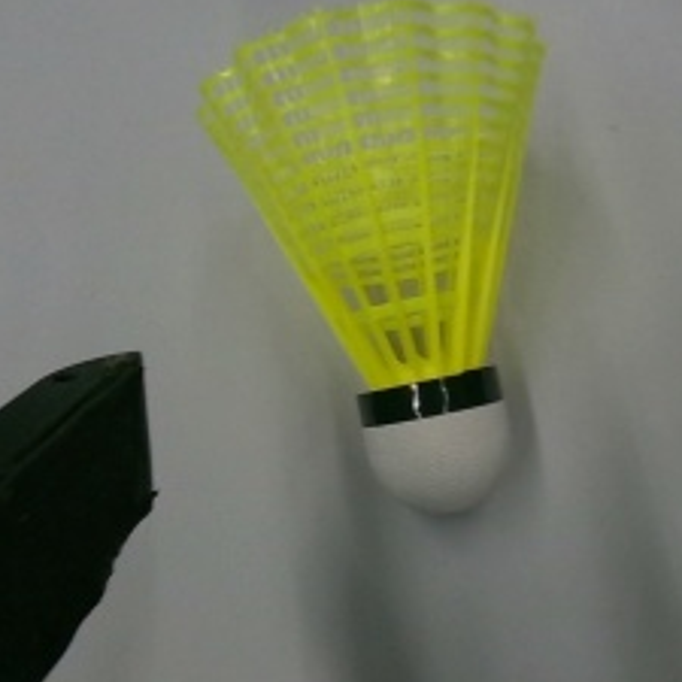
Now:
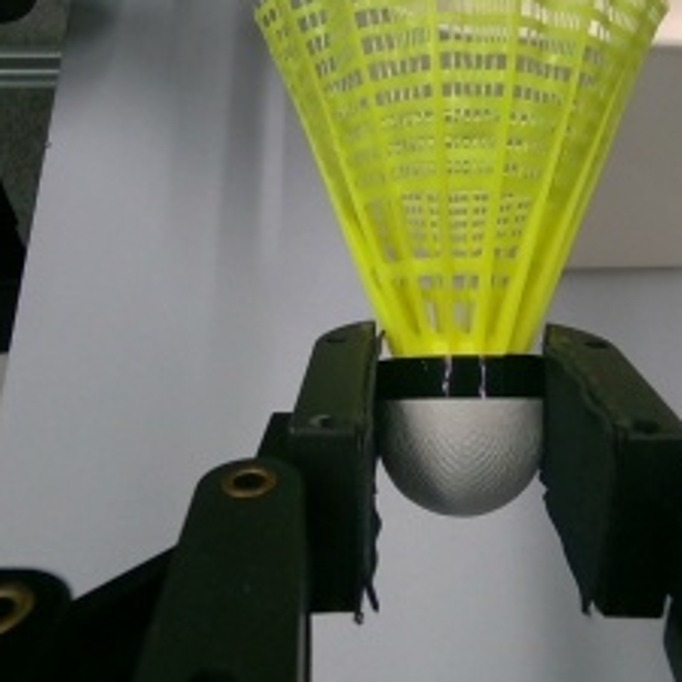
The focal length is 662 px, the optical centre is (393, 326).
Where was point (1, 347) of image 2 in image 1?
hidden
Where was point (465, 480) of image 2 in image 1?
moved
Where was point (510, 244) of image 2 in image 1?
moved
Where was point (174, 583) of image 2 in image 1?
on the gripper
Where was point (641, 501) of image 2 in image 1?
on the gripper
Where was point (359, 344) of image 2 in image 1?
on the gripper
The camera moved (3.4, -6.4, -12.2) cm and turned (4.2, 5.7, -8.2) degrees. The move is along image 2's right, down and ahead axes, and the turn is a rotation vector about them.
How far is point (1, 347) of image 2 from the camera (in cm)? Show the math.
Match in image 1: hidden, so can't triangulate
Depth ≈ 46.4 cm
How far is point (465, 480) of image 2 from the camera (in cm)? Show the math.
Match in image 1: it moved, so can't triangulate
Depth ≈ 8.9 cm
